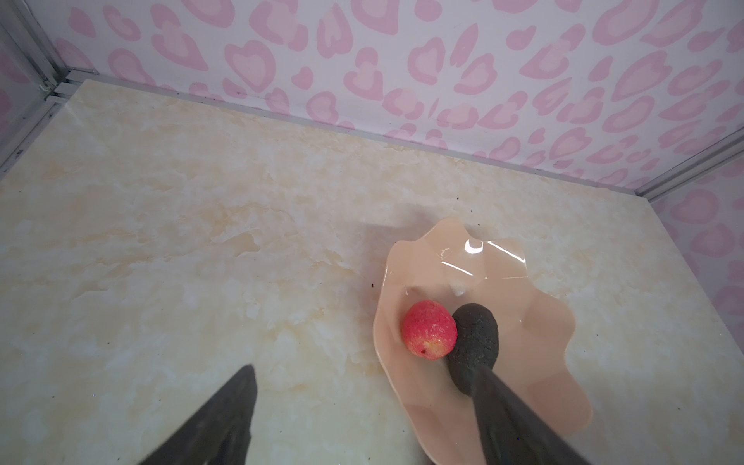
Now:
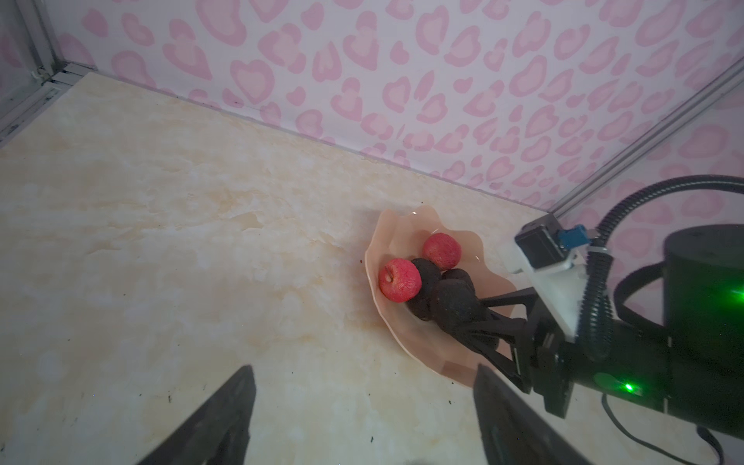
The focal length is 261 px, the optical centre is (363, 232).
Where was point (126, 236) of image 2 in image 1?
[114, 273]
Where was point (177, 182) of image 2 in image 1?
[169, 202]
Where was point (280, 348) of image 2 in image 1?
[268, 402]
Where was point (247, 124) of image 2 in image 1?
[250, 119]
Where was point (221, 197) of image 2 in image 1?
[215, 215]
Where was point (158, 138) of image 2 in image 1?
[152, 150]
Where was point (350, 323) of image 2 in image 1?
[353, 367]
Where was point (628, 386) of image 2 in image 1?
moved
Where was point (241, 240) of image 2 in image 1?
[234, 268]
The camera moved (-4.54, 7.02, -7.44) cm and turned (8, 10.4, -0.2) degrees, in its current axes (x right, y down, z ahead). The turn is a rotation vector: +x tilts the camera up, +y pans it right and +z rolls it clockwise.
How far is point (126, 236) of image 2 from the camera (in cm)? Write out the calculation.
In image 1: (114, 273)
Lens distortion: small
Corrected for the turn = (114, 273) rotated by (-8, -10.4, 0.2) degrees = (-10, 325)
Parallax in x = -10 - 126 = -136 px
Pixels from centre = -10 - 363 = -373 px
Depth = (focal length * move right - pixels from centre * move ahead) / parallax = (261 * (-4.54) - (-373) * (-7.44)) / (-136) = (-1184.94 - 2775.12) / (-136) = -3960.06 / (-136) = 29.1 cm
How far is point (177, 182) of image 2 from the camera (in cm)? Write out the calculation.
In image 1: (169, 202)
Lens distortion: small
Corrected for the turn = (169, 202) rotated by (-8, -10.4, 0.2) degrees = (85, 236)
Parallax in x = 85 - 177 = -92 px
Pixels from centre = 85 - 363 = -278 px
Depth = (focal length * move right - pixels from centre * move ahead) / parallax = (261 * (-4.54) - (-278) * (-7.44)) / (-92) = (-1184.94 - 2068.32) / (-92) = -3253.26 / (-92) = 35.4 cm
